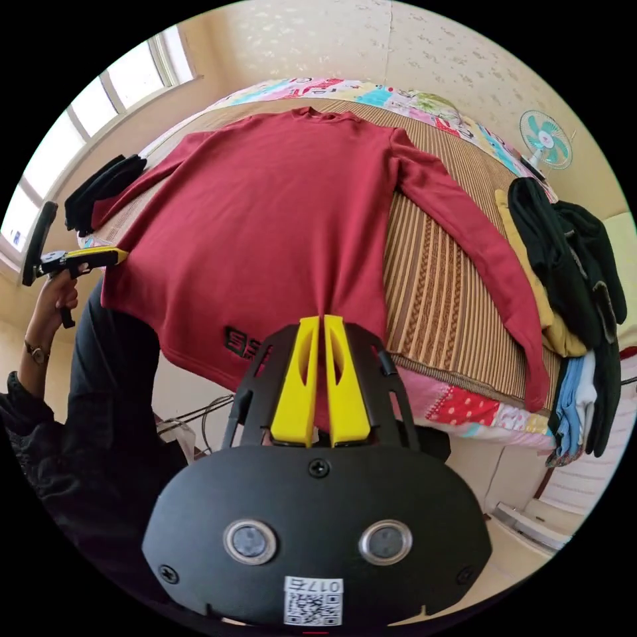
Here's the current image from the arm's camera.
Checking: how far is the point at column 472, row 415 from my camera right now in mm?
around 148 millimetres
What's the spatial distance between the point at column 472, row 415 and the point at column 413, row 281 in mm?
around 160 millimetres
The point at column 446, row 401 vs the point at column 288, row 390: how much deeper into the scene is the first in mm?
around 78 millimetres
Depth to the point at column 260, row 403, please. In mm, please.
around 68 millimetres
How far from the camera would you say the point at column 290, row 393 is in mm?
around 73 millimetres
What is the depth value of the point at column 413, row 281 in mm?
around 173 millimetres
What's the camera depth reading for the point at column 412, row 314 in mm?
around 164 millimetres
